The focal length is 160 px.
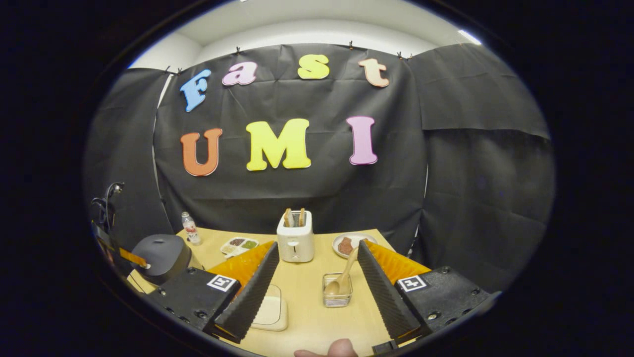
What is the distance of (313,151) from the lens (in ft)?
2.908

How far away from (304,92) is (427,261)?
4.997 feet

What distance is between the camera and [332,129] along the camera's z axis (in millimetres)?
882

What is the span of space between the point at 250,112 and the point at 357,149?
2.255 feet

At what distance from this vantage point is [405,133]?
2.944 ft

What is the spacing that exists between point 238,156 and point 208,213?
1.538 feet

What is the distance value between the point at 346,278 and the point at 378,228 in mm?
706

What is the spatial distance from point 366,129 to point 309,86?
1.544 ft

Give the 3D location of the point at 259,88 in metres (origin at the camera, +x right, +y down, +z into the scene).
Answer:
(-0.370, -0.657, 0.790)

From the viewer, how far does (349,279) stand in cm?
34.3

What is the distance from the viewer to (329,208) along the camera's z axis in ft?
3.017

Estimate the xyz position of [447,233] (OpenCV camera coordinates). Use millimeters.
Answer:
(805, 370, 704)

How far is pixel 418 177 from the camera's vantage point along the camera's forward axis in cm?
93.4

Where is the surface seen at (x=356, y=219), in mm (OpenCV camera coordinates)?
(238, 272, 945)

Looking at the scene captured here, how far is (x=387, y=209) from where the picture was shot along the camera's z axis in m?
0.953

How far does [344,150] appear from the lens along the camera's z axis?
888 millimetres

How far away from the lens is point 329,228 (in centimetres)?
93.4

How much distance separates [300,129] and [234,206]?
64.6 centimetres

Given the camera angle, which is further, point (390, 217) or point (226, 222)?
point (390, 217)

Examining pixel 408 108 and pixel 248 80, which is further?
pixel 408 108
